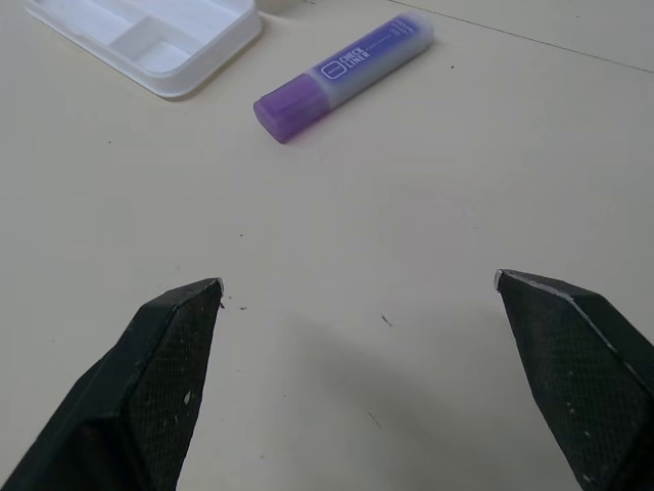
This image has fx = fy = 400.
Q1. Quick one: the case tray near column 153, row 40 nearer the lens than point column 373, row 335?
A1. No

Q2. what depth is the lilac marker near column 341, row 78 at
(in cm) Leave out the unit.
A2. 21.3

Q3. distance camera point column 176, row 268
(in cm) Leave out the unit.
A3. 18.3

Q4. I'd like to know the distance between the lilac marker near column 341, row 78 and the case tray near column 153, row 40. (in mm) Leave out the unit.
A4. 142

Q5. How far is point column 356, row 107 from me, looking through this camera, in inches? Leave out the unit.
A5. 8.6

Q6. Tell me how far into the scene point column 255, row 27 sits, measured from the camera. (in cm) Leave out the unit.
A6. 25.6

